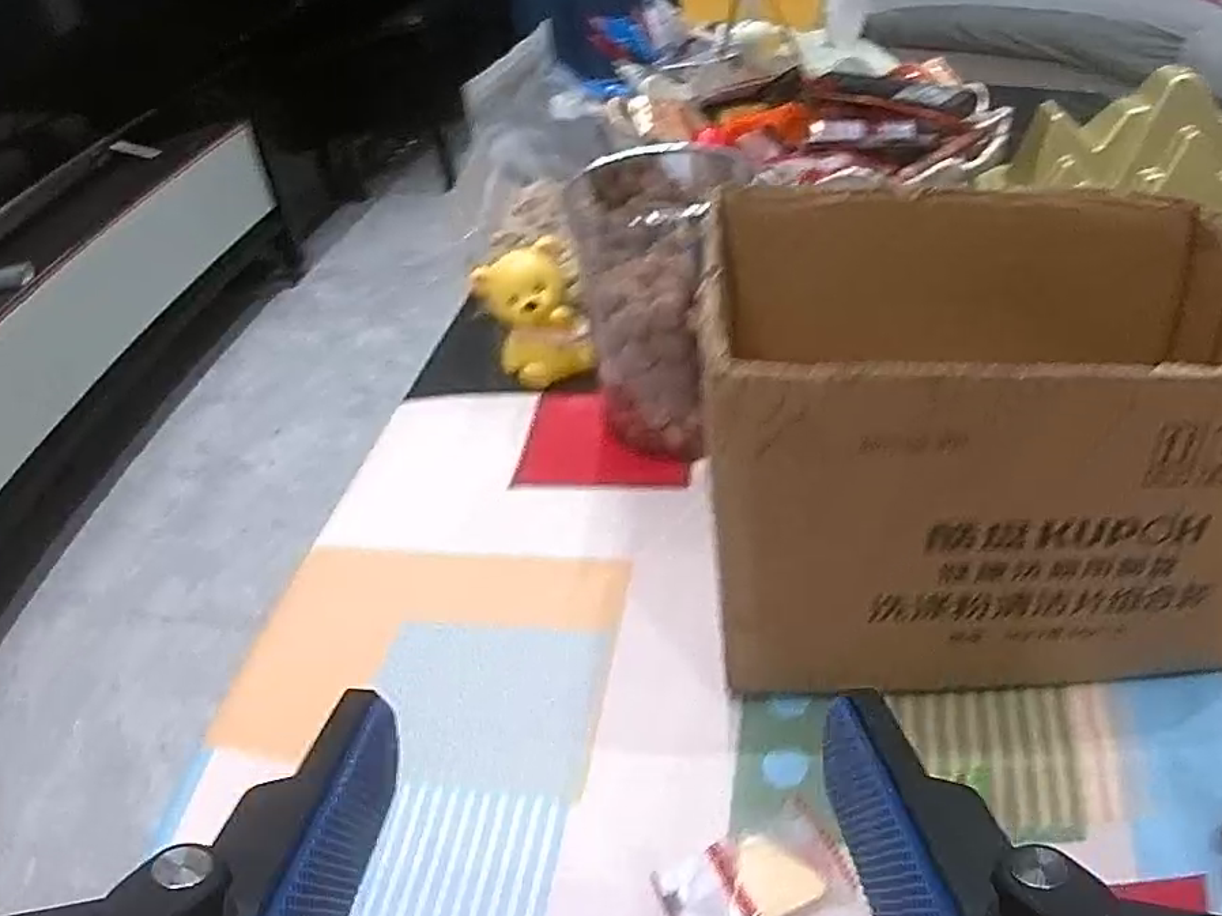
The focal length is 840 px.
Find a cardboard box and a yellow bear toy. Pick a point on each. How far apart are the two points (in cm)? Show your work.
Cardboard box: pixel (1015, 433), depth ≈ 22.0 cm
Yellow bear toy: pixel (524, 291), depth ≈ 48.0 cm
Offset across the image ≈ 19.4 cm
Depth offset = 48.0 - 22.0 = 26.0 cm
Distance = √(offset across the image² + depth offset²) = √(19.4² + 26.0²) = 32.4 cm
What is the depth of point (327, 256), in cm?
183.7
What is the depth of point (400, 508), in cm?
44.7
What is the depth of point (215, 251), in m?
1.436
